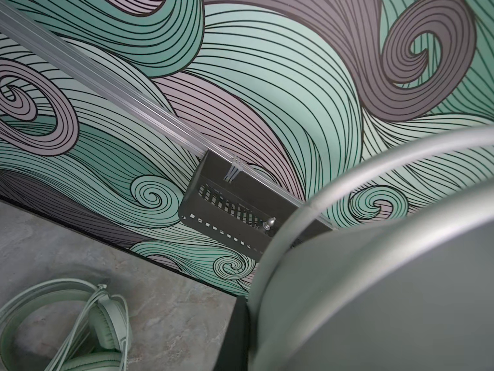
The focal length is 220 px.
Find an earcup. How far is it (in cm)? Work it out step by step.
Position in the image: (101, 325)
Opposite edges: (92, 306), (111, 350)
Apparent span = √((111 − 92)² + (350 − 306)²) = 48 px
True span ≈ 8.1 cm
Depth = focal length × true span / apparent span = 220 × 8.1 / 48 = 37.1 cm
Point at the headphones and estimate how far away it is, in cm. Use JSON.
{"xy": [94, 347], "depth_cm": 38.0}
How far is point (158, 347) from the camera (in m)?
0.50
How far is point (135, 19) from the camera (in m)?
0.33
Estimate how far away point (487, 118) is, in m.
0.40
